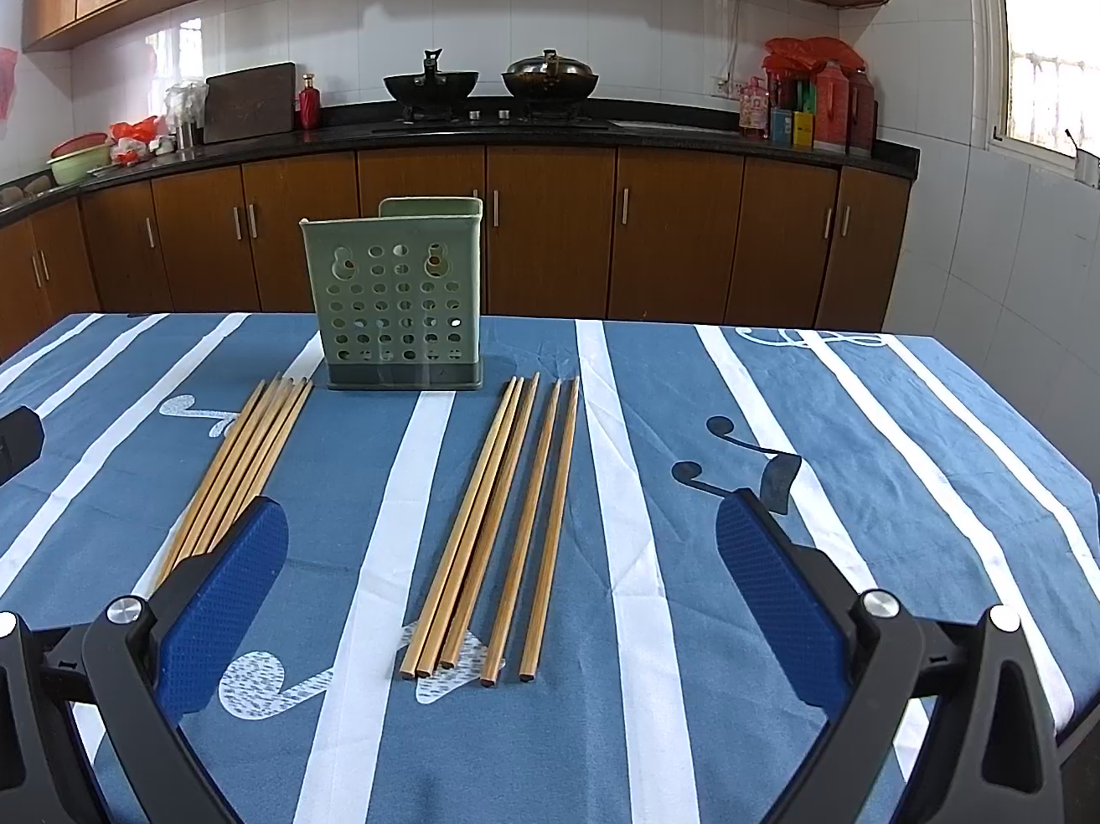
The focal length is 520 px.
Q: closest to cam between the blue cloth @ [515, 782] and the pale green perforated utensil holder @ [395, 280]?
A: blue cloth
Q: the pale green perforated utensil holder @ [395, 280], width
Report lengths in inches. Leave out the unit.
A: 5.1
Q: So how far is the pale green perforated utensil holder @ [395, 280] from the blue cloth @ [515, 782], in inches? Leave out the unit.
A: 12.9
